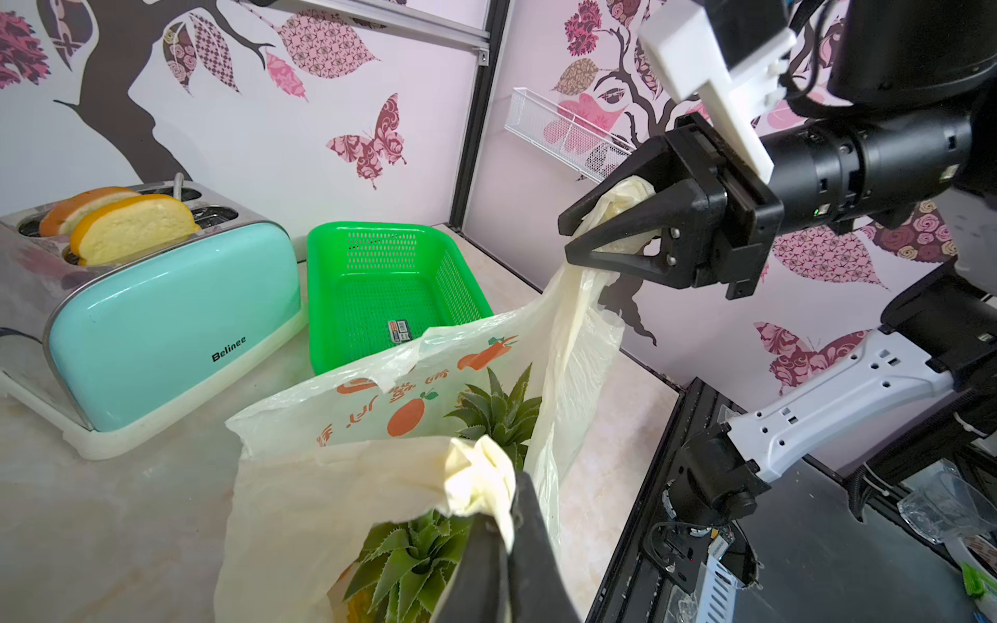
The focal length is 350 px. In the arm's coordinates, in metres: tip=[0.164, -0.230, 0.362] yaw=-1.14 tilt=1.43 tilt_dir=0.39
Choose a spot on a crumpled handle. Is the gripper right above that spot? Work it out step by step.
Crumpled handle: at (480, 474)
Going straight down, the gripper lands at: (502, 495)
Error right in the image: about -0.009 m
Error up in the image: about -0.006 m, ignoring height (the point only appears above the landing spot because of the viewpoint)
Image right, in the arm's axes = (cos(yaw), sin(yaw)) = (cos(-1.14), sin(-1.14)) = (0.418, -0.909)
Image up, in the arm's axes = (-sin(yaw), cos(yaw)) = (0.909, 0.418)
Move = error right * image right + error up * image up = -0.009 * (0.418, -0.909) + (-0.006) * (0.909, 0.418) = (-0.009, 0.006) m
Target = tip + move = (0.164, -0.230) + (-0.009, 0.006) = (0.155, -0.224) m
Distance to move = sqrt((-0.009)^2 + 0.006^2) = 0.011 m
Lined up (within 0.02 m)? 0.011 < 0.02, so yes
